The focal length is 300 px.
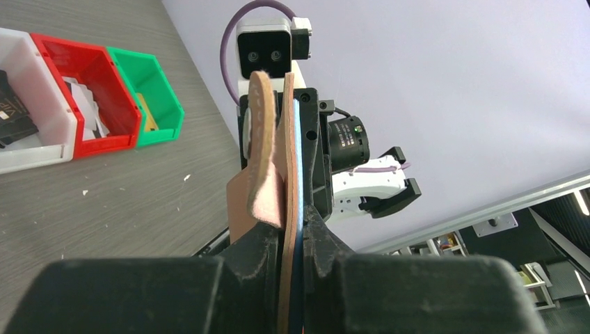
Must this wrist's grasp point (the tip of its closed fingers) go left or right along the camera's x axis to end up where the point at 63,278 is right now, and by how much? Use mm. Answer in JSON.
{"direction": "left", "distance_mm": 23}

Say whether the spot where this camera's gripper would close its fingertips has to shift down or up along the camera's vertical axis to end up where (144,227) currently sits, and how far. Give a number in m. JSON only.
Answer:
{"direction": "down", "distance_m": 0.088}

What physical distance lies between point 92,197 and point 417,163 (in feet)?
2.504

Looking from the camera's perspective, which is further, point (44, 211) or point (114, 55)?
point (114, 55)

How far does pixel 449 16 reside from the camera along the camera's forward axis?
0.744 m

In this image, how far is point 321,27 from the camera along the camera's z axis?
2.727ft

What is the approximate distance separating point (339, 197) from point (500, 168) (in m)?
0.581

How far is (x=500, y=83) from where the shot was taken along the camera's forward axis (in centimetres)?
74.4

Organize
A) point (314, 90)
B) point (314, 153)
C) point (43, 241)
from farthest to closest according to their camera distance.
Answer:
1. point (43, 241)
2. point (314, 90)
3. point (314, 153)

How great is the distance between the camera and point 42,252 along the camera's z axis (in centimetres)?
39.5

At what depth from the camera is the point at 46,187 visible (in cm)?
43.0

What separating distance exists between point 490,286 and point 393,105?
2.793 ft

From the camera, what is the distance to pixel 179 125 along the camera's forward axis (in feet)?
2.159

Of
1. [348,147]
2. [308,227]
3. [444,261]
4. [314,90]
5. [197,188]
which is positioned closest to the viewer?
[444,261]

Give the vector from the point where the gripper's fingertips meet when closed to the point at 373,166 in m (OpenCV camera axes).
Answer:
(0.126, -0.021, 0.323)

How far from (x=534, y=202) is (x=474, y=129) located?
244 millimetres

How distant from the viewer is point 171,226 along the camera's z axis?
0.595 meters

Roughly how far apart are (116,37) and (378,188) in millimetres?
666

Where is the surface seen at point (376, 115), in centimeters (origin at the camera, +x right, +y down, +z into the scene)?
(22.8, -15.0, 84.1)

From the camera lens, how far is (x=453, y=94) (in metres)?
0.777

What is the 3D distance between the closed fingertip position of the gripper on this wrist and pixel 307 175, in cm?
4.4

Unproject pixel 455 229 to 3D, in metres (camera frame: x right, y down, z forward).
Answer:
(0.452, 0.172, 0.841)

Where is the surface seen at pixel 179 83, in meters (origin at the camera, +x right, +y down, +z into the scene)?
(-0.315, -0.233, 0.822)

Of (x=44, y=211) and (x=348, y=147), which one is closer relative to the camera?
(x=348, y=147)

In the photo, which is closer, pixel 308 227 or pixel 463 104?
pixel 308 227

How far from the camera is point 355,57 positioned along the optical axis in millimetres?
823

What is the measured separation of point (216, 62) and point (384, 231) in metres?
0.731
